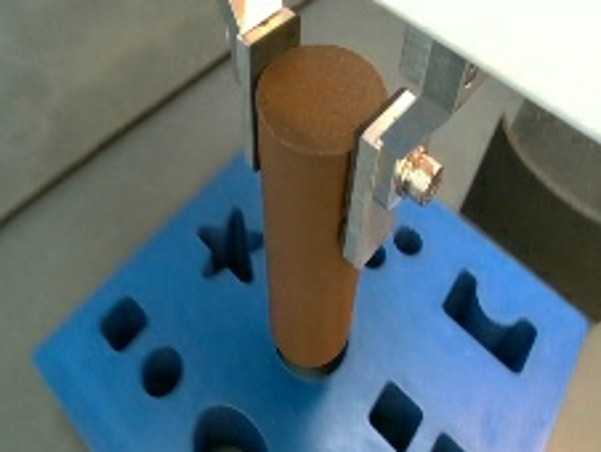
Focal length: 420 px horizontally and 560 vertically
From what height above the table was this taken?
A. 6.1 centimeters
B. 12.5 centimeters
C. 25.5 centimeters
C
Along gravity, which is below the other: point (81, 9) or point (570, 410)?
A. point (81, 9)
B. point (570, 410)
B
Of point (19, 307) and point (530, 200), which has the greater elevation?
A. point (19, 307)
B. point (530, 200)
B
